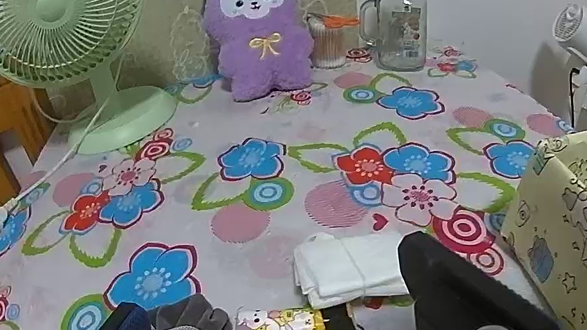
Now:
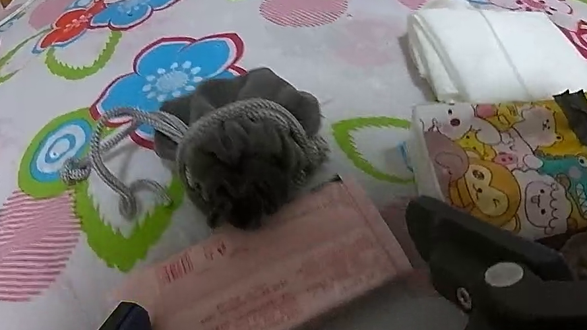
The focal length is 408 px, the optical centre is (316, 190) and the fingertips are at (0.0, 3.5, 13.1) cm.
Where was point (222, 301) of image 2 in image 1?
out of view
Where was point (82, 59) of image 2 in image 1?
[95, 249]
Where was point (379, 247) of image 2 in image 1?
out of view
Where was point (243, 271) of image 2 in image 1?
out of view
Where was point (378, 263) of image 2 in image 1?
out of view
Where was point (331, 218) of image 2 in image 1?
out of view
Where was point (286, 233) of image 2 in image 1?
out of view
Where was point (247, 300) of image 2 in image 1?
out of view
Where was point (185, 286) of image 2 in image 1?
out of view
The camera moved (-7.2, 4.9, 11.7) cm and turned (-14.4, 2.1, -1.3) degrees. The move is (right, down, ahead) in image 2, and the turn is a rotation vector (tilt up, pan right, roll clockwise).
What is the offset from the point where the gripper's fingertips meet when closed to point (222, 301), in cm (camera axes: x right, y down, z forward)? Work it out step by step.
Same point in image 1: out of view, so can't triangulate
Depth by eye ~ 11.3 cm
Right of the camera ~ -2.7 cm
Down from the camera ~ 3.2 cm
Offset = (right, down, depth) - fingertips = (-2.7, 3.2, 11.3) - (0.0, 3.5, 13.1) = (-2.7, -0.3, -1.8) cm
Between the fingers? maybe
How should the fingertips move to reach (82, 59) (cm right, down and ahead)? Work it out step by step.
Same point in image 1: (95, 249)
Lens distortion: too large to triangulate
Depth by eye ~ 21.7 cm
Right of the camera ~ -14.8 cm
Down from the camera ~ -8.3 cm
Offset = (right, down, depth) - fingertips = (-14.8, -8.3, 21.7) - (0.0, 3.5, 13.1) = (-14.8, -11.8, 8.6) cm
Between the fingers? no
